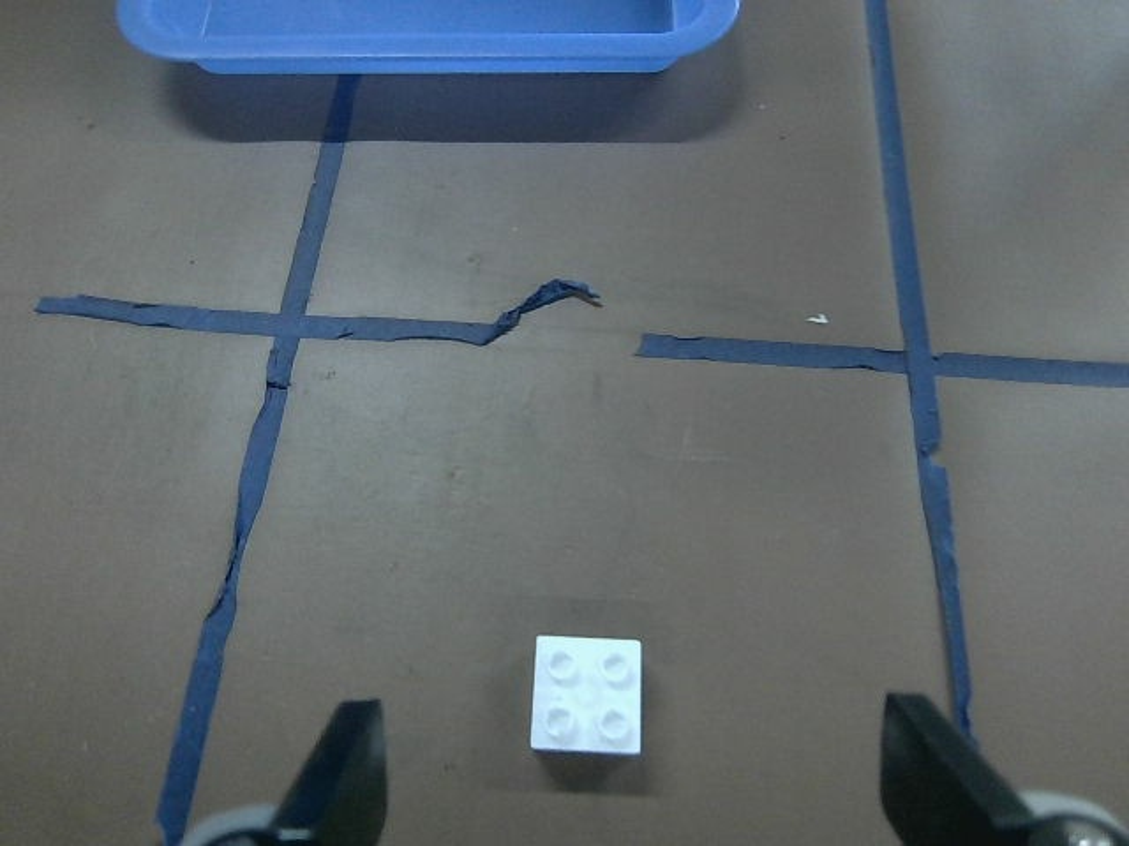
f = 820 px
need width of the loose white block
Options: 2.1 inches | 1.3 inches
1.3 inches
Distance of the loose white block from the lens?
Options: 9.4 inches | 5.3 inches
9.4 inches
